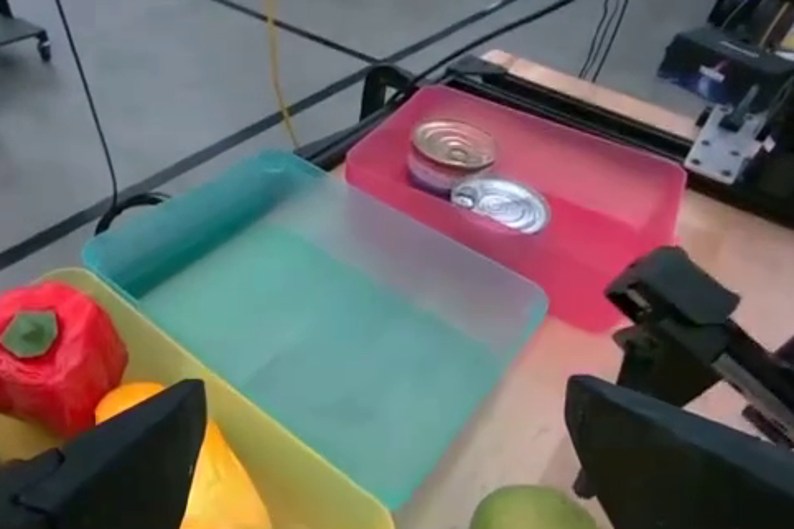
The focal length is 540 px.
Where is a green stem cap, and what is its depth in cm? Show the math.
Pixel: (27, 338)
Opposite edges: (26, 311), (30, 356)
Size in pixels = √((30 − 26)² + (356 − 311)²) = 45 px
Actual size ≈ 2.4 cm
Distance from the camera = focal length × actual size / size in pixels = 540 × 2.4 / 45 = 28.8 cm
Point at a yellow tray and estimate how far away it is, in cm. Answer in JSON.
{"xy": [335, 528], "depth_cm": 27.6}
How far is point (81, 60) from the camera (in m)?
2.46
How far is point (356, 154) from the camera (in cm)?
44.7
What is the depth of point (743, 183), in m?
0.54
